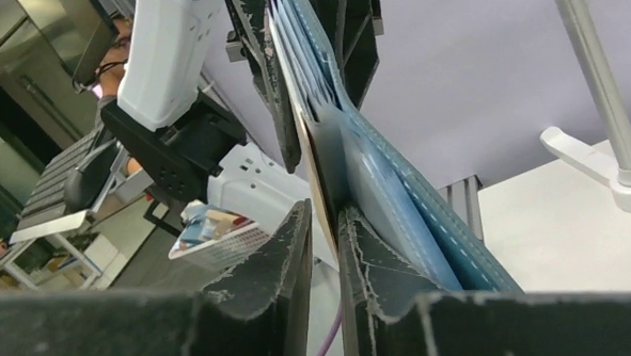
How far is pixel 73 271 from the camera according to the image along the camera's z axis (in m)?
4.460

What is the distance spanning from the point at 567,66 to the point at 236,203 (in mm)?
485

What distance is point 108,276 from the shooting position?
4.402m

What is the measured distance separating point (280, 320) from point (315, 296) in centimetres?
70.7

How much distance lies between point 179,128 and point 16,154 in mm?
5313

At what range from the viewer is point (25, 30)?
4.499 m

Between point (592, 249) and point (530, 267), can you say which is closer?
point (592, 249)

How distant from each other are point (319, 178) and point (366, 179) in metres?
0.019

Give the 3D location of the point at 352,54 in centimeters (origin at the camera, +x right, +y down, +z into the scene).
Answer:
(1.8, -5.8, 21.2)

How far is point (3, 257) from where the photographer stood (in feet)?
13.776

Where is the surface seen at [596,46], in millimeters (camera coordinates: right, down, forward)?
(269, -126, 426)

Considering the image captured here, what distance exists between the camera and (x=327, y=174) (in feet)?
0.409

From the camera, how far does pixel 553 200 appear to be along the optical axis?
589mm

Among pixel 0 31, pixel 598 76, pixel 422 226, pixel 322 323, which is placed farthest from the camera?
pixel 0 31

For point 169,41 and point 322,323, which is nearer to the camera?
point 169,41

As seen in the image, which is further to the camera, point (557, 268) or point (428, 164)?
point (428, 164)

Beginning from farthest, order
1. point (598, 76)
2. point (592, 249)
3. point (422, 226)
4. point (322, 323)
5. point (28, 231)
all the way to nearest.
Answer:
1. point (28, 231)
2. point (322, 323)
3. point (592, 249)
4. point (598, 76)
5. point (422, 226)

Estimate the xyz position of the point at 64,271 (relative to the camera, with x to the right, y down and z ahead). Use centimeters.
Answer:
(-235.5, 87.5, 443.2)

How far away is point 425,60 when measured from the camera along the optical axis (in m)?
0.654

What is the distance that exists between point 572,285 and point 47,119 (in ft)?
17.790

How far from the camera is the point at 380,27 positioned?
0.730 feet

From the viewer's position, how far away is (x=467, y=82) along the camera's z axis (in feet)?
2.161

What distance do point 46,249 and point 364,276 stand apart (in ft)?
16.553
